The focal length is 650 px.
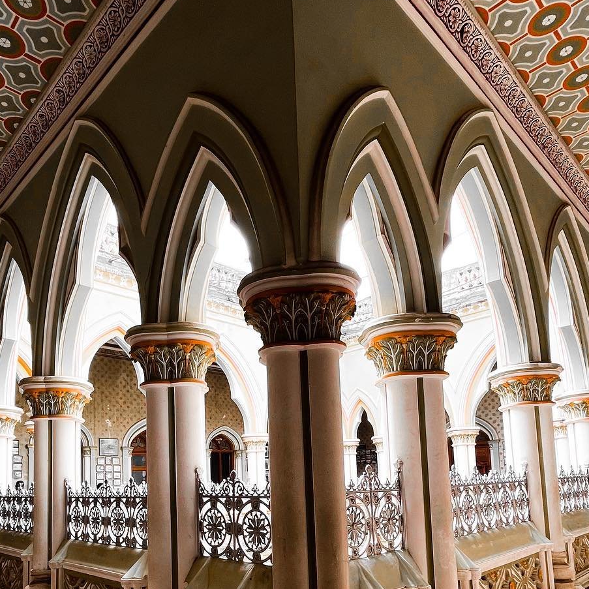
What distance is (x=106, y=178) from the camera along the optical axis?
5290 millimetres

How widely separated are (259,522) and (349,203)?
6.44 feet

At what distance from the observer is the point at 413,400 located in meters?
4.24

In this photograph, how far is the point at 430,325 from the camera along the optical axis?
4.28 metres

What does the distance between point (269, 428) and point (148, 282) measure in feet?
5.77

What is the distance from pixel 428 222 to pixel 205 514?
97.5 inches

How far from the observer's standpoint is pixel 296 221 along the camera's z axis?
135 inches

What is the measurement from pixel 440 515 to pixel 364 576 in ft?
2.49

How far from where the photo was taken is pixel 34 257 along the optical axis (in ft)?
21.7

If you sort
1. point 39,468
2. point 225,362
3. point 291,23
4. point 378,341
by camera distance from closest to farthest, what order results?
1. point 291,23
2. point 378,341
3. point 39,468
4. point 225,362

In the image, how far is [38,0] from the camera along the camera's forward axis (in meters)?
4.69

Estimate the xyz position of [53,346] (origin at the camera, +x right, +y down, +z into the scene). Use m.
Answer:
(-2.29, 0.50, 6.22)

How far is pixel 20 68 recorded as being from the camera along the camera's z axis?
18.1 ft

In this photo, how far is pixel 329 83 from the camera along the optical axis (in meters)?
3.65

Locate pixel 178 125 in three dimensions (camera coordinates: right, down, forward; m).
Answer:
(-0.77, -1.12, 4.34)

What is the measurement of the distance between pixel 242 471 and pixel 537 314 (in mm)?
10480

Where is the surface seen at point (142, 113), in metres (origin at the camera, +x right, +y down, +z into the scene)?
(-1.10, -1.31, 4.78)

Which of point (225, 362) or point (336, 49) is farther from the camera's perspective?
point (225, 362)

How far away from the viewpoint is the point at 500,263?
245 inches

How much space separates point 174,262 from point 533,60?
357cm

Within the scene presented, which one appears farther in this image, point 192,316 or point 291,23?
point 192,316

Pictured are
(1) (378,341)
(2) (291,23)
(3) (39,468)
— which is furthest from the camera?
(3) (39,468)

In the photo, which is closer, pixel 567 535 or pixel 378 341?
pixel 378 341
